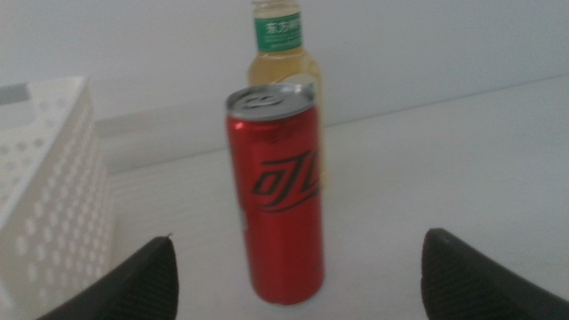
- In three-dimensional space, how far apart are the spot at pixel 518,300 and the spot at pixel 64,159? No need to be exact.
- Approx. 0.26 meters
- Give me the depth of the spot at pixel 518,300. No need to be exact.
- Approx. 0.08 meters
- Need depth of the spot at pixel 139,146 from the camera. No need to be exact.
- Approx. 0.50 meters
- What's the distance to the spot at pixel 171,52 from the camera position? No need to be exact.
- Approx. 0.46 meters
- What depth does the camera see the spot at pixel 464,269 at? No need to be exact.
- Approx. 0.09 meters
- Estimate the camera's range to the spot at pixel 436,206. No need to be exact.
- Approx. 0.39 meters
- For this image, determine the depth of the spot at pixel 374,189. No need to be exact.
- Approx. 0.43 meters
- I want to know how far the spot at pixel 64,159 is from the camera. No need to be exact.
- Approx. 0.26 meters
